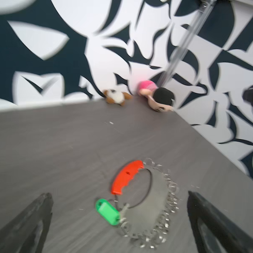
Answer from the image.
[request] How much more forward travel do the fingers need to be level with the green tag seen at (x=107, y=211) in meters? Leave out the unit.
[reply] 0.100
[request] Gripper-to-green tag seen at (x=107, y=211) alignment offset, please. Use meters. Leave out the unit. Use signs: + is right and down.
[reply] (-0.018, 0.165)
